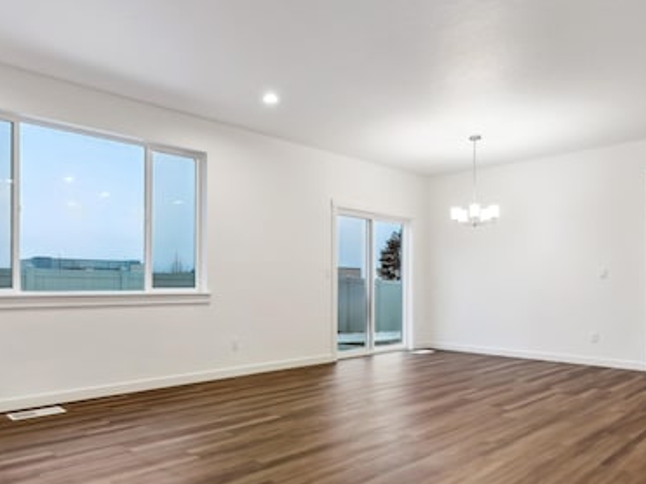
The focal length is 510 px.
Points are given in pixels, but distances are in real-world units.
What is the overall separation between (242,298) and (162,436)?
2.53m

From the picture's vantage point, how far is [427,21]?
3.69m

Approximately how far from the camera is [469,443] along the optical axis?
3384mm

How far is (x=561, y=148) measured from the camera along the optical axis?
719 cm

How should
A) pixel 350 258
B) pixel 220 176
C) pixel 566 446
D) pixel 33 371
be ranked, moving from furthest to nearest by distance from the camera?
pixel 350 258 → pixel 220 176 → pixel 33 371 → pixel 566 446

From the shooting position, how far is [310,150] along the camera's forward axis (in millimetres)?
6868

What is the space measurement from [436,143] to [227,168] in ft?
8.88

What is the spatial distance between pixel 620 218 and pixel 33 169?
6.77m

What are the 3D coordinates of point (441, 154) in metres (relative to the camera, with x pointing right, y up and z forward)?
(1.58, 1.17, 7.33)

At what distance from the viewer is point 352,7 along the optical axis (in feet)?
11.4

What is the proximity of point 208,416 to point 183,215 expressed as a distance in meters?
2.41

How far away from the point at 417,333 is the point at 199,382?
13.8ft

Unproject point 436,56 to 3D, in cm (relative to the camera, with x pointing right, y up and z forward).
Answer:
(86, 142, 423)

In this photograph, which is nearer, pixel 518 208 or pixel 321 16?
pixel 321 16

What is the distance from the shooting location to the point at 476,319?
811 cm

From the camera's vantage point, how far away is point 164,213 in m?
5.35

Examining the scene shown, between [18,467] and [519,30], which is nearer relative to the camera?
[18,467]

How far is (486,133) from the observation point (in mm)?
6330

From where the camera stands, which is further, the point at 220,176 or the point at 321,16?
the point at 220,176

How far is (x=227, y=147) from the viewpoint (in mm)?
5851

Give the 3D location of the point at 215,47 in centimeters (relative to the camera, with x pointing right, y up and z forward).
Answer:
(-84, 146, 398)

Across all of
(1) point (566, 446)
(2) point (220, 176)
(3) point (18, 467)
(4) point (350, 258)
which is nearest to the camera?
(3) point (18, 467)

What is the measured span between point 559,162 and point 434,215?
1992 millimetres
